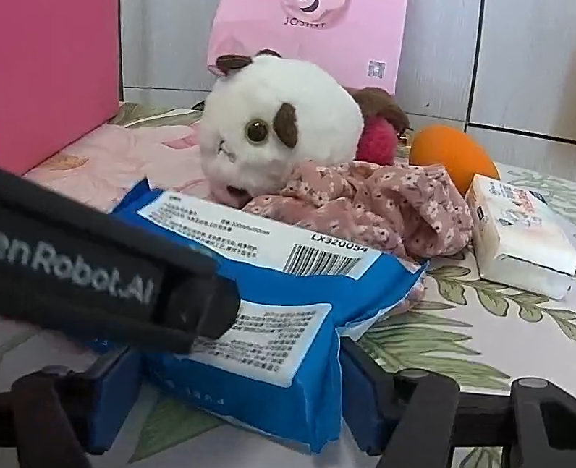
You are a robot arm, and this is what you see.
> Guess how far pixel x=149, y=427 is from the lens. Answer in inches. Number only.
5.6
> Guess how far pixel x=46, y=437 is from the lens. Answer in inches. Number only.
2.8
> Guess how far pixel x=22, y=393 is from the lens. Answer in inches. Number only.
3.3
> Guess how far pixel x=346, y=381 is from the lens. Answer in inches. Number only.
5.1
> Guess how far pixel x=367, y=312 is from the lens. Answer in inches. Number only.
5.9
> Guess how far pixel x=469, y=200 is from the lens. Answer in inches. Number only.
10.7
